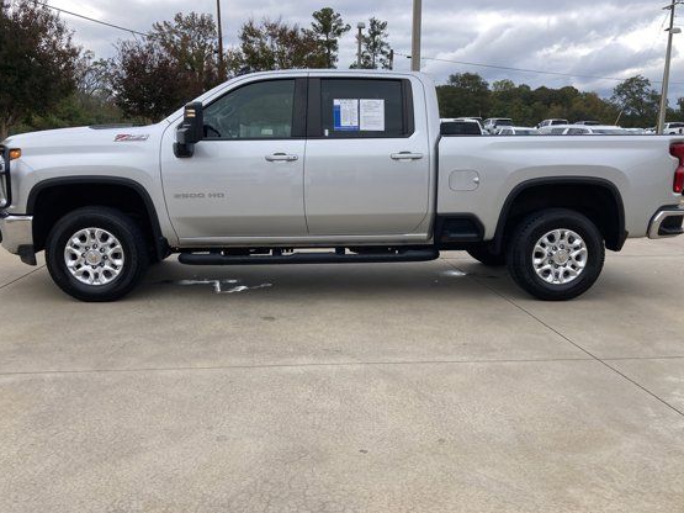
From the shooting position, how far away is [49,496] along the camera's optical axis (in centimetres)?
292

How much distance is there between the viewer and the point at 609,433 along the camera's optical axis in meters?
3.61

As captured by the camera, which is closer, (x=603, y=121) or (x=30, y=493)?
(x=30, y=493)

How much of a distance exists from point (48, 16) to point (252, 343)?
49.1 feet

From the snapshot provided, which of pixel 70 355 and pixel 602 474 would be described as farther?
pixel 70 355

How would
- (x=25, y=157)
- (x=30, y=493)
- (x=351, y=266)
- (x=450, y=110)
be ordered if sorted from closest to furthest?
1. (x=30, y=493)
2. (x=25, y=157)
3. (x=351, y=266)
4. (x=450, y=110)

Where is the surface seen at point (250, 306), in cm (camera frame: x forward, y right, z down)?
(607, -85, 47)

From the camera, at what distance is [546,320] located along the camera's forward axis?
18.7 feet

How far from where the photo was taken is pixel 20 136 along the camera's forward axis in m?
5.79

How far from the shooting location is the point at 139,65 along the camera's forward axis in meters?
23.9

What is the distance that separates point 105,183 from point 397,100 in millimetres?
2749

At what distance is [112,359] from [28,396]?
0.73 meters

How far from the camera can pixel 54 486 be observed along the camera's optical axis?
3.00 meters

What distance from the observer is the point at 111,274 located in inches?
236

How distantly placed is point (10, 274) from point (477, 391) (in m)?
5.70

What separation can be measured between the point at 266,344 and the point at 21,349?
1824mm

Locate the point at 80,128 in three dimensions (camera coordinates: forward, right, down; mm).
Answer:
(6009, -2428, -1185)

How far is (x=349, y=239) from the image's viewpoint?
612 cm

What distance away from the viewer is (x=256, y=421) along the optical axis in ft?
12.1

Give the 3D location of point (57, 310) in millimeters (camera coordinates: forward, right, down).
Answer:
(5888, -2592, 488)

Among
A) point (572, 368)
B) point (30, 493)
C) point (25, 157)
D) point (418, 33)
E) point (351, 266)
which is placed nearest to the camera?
point (30, 493)

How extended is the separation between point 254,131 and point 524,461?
12.4 ft

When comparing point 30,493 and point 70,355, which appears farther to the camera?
point 70,355
